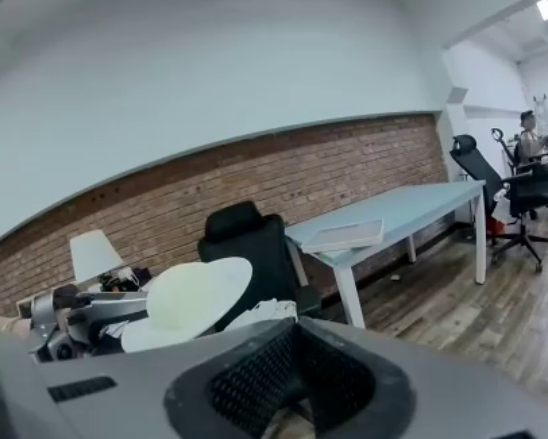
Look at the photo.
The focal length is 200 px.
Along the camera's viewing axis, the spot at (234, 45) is 1.21 m out.
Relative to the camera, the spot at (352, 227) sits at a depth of 0.87 m.
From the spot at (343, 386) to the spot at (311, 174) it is 1.54 m.
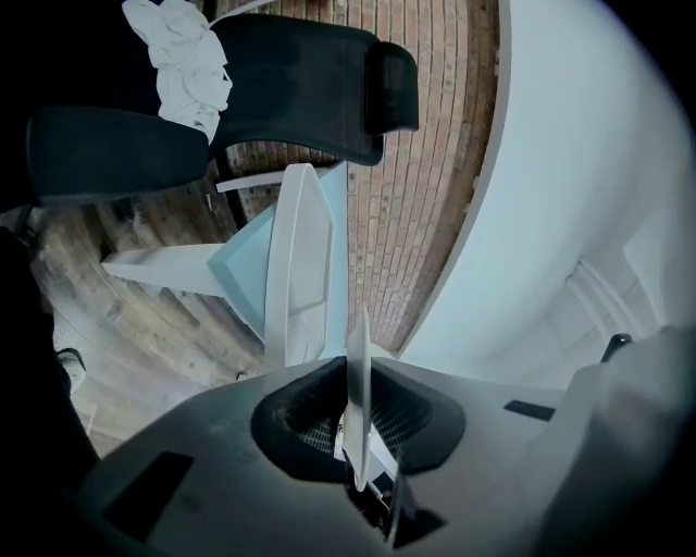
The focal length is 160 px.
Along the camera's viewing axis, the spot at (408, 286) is 1.28 m out.
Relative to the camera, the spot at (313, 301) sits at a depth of 0.32 m.
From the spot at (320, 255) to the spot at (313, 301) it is 0.10 m.
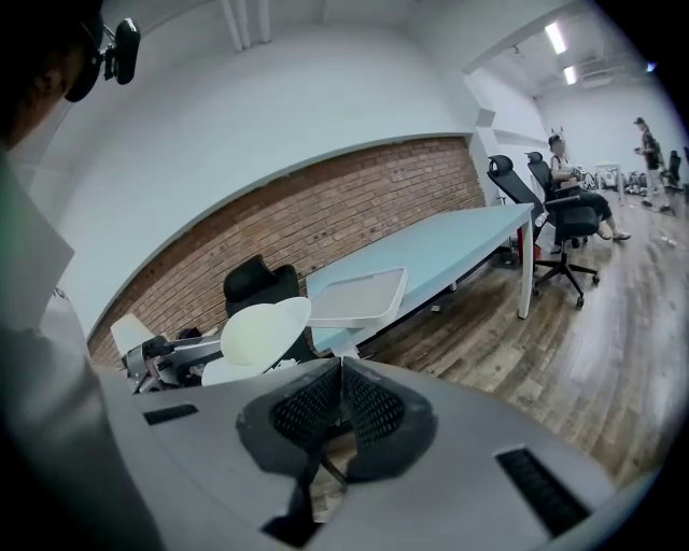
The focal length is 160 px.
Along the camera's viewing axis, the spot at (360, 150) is 1.05 m out.
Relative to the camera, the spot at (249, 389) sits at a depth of 0.06 m.
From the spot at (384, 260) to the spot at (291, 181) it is 0.85 m.
